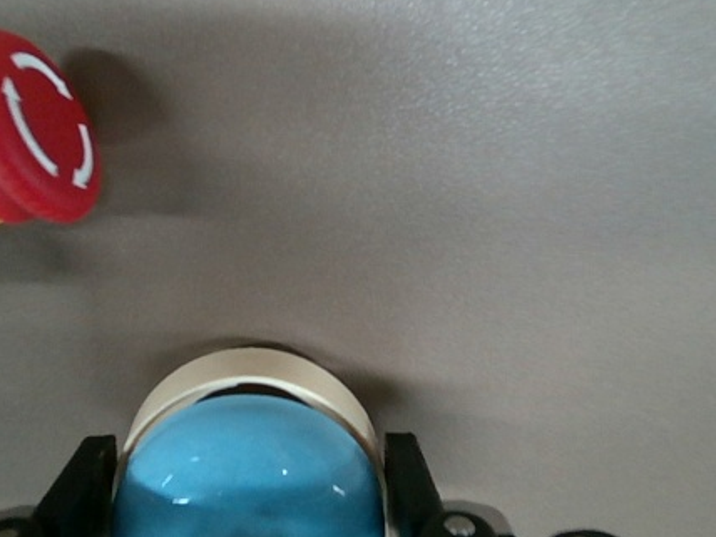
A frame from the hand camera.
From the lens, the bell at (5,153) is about 10.2 centimeters away.
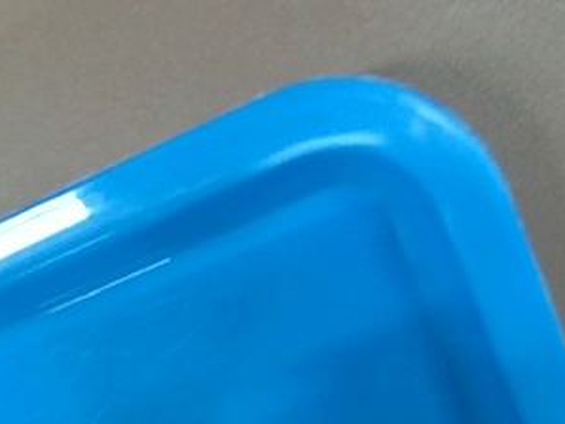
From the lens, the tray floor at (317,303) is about 18.4 centimeters away.
